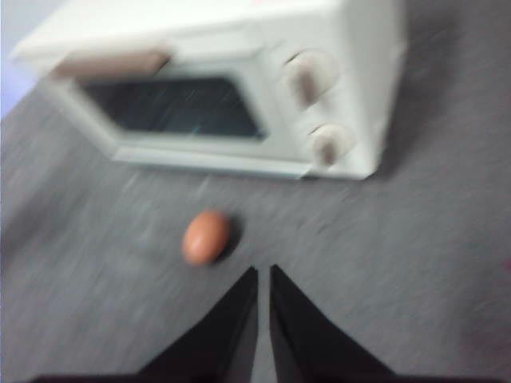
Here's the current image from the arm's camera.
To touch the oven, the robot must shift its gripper 20 mm to the left, 42 mm up and 221 mm forward.
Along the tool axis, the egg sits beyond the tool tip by 214 mm.
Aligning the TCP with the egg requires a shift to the left.
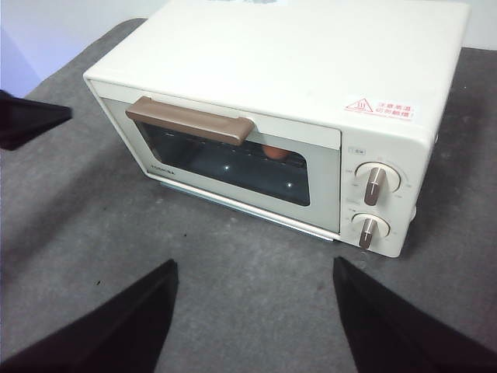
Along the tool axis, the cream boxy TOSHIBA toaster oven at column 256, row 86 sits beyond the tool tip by 224 mm.
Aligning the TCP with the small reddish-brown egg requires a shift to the right.
